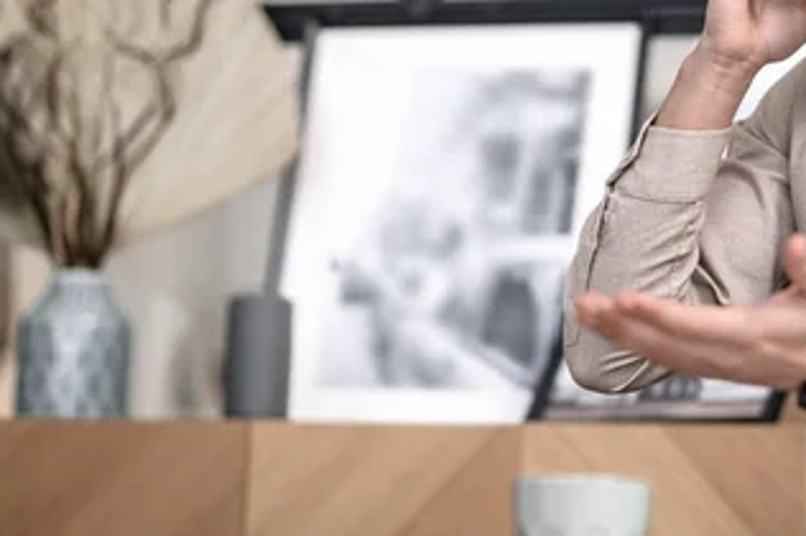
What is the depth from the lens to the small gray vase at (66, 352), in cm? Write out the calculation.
Edge pixels: (74, 268), (74, 418)
Real size across the line of sight ≈ 23.5 cm
Apparent size = 418 - 268 = 150 px
Focal length ≈ 2190 px
Depth = focal length · real size / apparent size = 2190 · 23.5 / 150 = 343.1 cm
